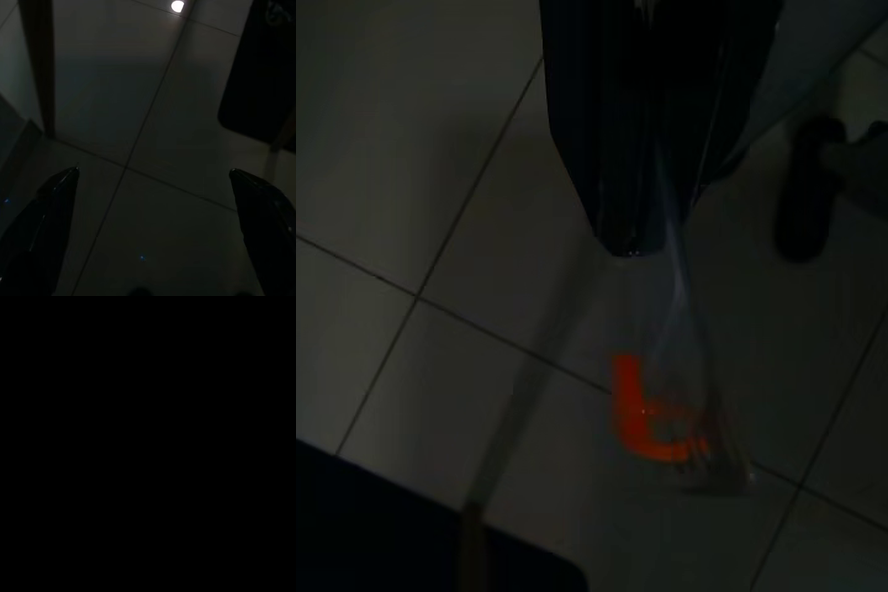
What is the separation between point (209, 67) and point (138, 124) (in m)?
0.34

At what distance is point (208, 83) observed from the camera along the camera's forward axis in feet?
2.88

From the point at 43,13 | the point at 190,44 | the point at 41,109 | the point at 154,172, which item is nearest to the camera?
the point at 43,13

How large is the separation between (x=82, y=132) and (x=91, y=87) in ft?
0.54

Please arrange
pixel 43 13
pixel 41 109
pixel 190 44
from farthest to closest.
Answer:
pixel 190 44 → pixel 41 109 → pixel 43 13

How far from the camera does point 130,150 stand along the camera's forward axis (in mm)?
783

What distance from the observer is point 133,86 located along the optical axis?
2.809 ft

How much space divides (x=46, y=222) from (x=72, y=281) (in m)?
0.68

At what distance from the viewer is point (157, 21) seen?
3.099 feet

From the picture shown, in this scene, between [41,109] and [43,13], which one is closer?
[43,13]

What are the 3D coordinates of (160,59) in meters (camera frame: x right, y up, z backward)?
(0.044, 0.317, -0.894)

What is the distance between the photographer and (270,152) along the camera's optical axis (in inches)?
31.73

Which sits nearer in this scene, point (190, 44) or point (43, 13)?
point (43, 13)

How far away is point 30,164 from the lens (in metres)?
0.73

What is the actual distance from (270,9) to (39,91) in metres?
0.88

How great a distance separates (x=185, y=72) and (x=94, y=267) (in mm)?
682

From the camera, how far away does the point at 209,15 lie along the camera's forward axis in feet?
3.17

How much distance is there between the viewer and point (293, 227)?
0.244 ft

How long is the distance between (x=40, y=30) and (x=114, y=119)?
0.43 metres

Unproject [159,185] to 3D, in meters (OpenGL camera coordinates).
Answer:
(0.033, -0.111, -0.750)

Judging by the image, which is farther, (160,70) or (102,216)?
(160,70)

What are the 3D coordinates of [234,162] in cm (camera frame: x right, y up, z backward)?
(26.7, -4.4, -78.8)

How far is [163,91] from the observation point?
85.6 cm
